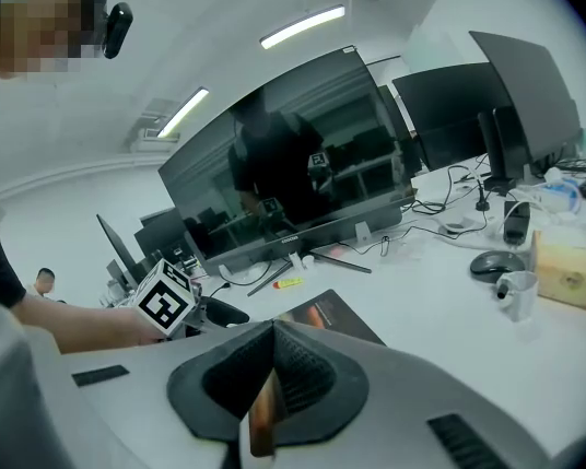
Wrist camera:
Checking: how far is the spot at (141, 124) from the spot at (199, 280)? In meters, please. 3.645
From the camera, how far is the spot at (141, 124)? In meters, please. 2.070
From where the camera sits, does the spot at (340, 348) lie nearer than the spot at (199, 280)? (Y/N) Y.
how far away is the spot at (223, 236) from the camera in this shot
In meters, please. 0.459
What depth does the camera see the spot at (276, 106) at? In meters, please. 0.306
Of the two, the spot at (127, 293) and the spot at (211, 101), which is closest to the camera? spot at (127, 293)
how far away is the spot at (223, 236) from the spot at (276, 106)
In meters, please. 0.366
